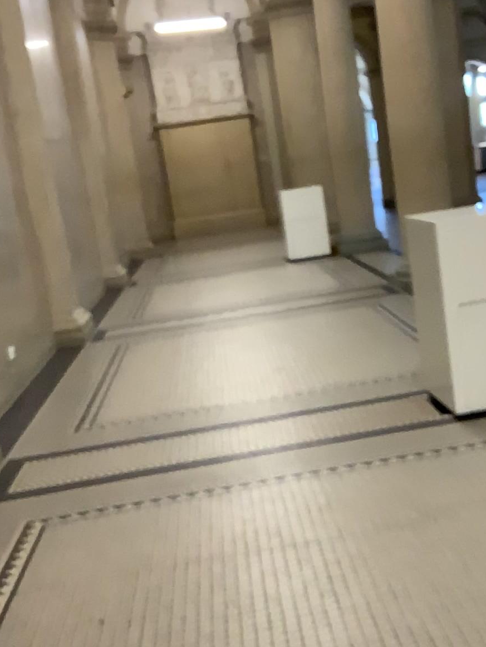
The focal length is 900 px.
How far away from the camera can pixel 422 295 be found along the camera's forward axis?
4.51 meters

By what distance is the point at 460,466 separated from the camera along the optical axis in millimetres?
3787

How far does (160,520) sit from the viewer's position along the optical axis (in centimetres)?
372

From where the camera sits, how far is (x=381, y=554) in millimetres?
3064

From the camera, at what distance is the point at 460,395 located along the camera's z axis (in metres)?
4.39

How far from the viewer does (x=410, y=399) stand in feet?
15.7

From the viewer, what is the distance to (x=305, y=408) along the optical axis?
4902 mm

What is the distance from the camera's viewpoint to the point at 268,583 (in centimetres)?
299

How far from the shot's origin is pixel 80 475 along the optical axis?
14.6 feet
